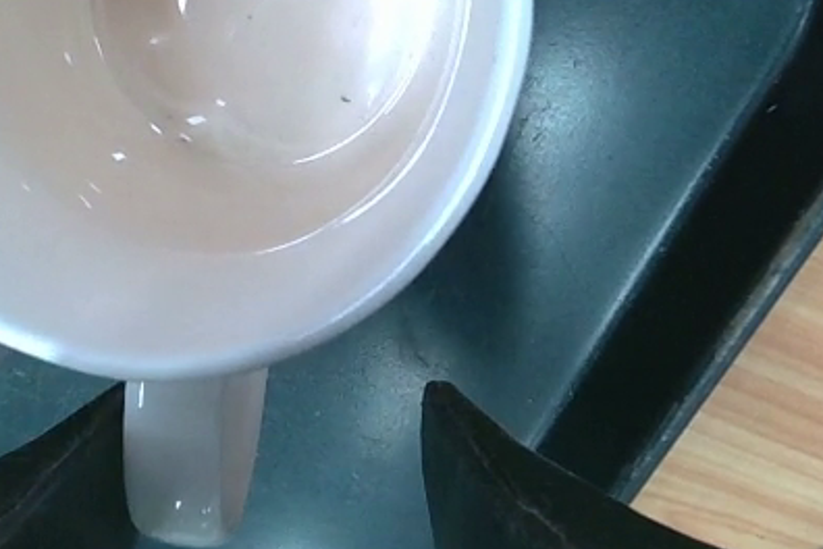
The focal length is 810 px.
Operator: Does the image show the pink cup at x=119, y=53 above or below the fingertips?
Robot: In the image, the pink cup at x=119, y=53 is above the fingertips.
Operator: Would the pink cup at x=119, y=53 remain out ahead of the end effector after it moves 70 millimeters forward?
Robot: No.
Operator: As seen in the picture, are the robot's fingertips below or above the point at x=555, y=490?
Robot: In the picture, the robot's fingertips are above the point at x=555, y=490.
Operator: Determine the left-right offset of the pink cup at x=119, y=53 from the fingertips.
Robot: It comes to 1.1 inches left.
